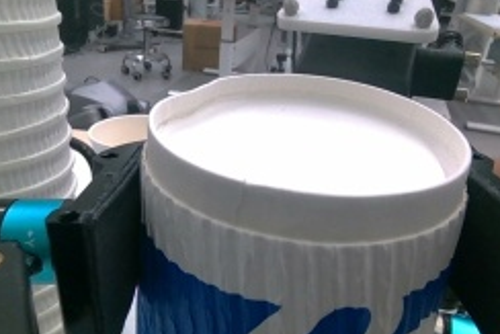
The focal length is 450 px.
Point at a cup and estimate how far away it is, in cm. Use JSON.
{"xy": [304, 230], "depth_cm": 6.2}
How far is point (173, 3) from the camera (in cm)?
377.8
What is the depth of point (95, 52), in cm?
372.5
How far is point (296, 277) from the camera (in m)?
0.064
